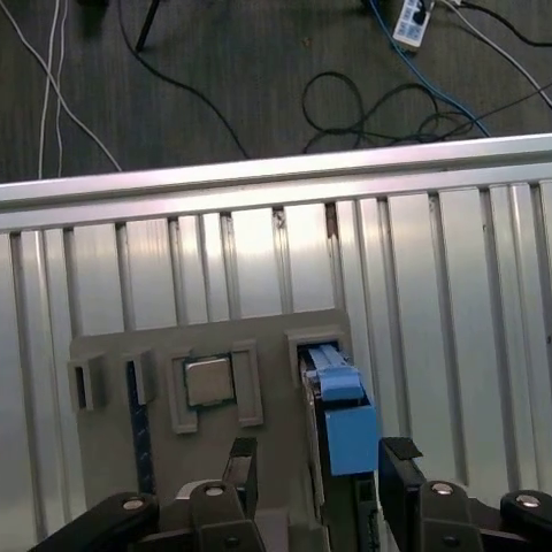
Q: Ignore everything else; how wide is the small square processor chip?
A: around 3.1 cm
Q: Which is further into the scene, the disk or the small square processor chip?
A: the small square processor chip
